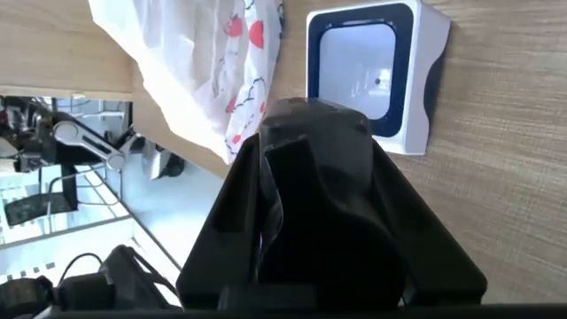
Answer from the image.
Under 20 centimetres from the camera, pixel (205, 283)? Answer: Yep.
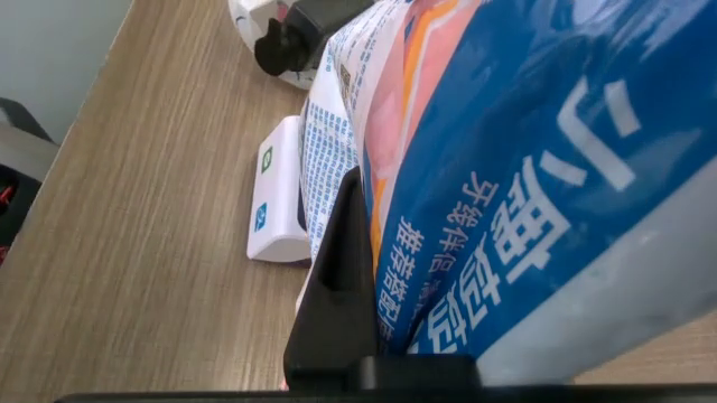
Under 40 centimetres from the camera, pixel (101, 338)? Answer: Yep.
